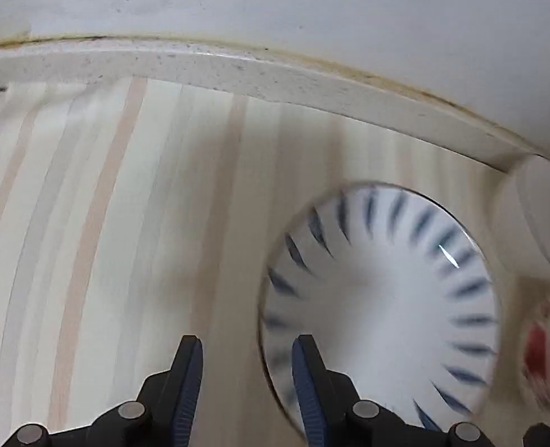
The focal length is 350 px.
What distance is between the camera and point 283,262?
8.24 inches

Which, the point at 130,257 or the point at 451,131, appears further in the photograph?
the point at 451,131

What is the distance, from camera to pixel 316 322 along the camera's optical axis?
21.7cm

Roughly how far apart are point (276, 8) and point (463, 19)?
0.12 meters

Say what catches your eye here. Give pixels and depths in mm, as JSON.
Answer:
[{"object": "mat", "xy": [108, 266], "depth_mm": 201}, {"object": "striped plate", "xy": [378, 306], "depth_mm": 231}, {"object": "speckled stone ledge", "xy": [186, 64], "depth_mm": 230}]

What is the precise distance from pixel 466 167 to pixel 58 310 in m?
0.36

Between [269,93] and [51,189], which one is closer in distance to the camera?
[51,189]

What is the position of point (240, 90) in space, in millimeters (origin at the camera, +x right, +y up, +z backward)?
(-25, 104, -254)

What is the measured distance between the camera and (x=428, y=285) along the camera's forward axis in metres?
0.24

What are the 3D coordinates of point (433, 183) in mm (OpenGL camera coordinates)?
(139, 37, -277)

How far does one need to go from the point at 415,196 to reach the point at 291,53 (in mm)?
137

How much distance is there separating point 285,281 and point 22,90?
0.27m

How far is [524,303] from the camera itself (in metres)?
0.27

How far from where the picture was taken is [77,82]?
0.771 feet

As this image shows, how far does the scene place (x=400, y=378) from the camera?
0.711 ft

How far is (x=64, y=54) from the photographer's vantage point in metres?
0.21

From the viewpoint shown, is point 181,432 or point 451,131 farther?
point 451,131

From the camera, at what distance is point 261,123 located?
0.844ft
